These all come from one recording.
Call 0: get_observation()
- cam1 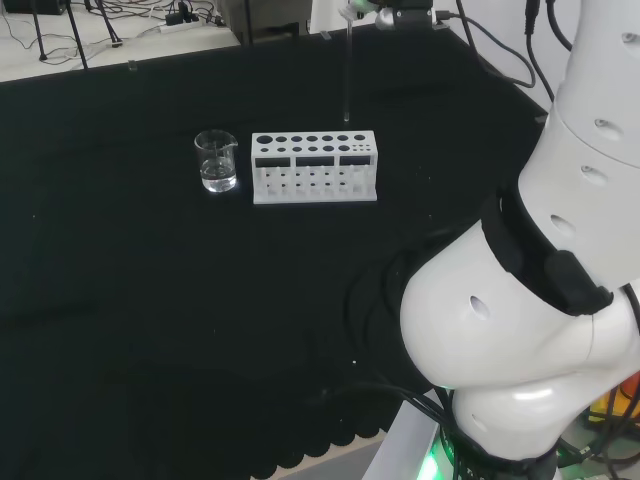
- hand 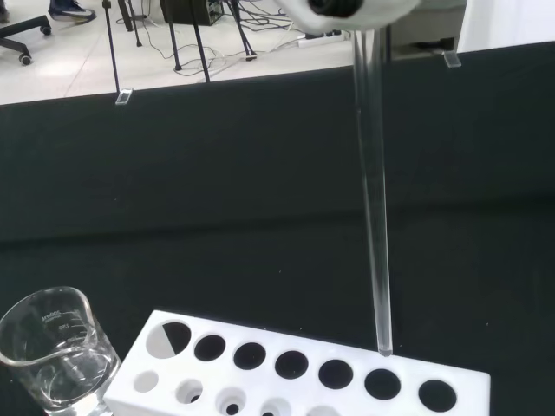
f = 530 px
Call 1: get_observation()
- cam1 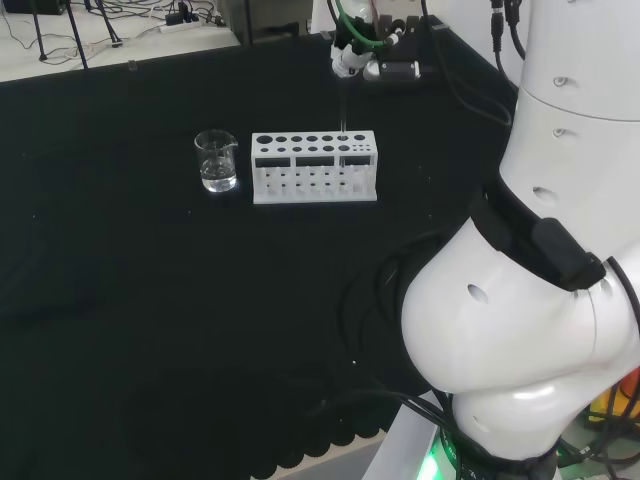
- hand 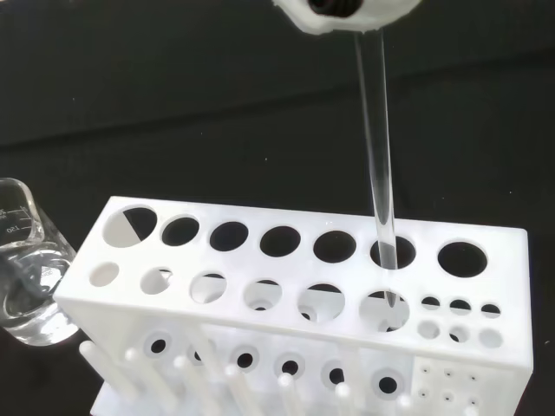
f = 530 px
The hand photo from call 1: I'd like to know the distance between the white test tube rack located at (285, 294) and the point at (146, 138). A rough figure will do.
Estimated: 29 cm.
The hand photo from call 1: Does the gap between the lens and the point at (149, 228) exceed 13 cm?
Yes
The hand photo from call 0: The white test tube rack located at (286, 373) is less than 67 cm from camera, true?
Yes
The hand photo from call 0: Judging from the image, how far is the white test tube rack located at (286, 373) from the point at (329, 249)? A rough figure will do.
They're about 20 cm apart.
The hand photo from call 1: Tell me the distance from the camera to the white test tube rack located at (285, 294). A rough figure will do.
Looks like 25 cm.
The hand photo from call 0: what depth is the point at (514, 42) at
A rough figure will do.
The point at (514, 42) sits about 147 cm away.
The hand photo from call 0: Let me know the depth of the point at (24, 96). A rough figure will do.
Around 254 cm.
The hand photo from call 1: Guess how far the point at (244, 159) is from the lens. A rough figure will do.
I'd say 45 cm.
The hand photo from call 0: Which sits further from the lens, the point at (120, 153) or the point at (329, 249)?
The more distant is the point at (120, 153).
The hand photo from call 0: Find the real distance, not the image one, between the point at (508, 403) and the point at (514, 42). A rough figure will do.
Straight line: 132 cm.
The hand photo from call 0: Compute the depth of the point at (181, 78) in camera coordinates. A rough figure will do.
Looks like 249 cm.
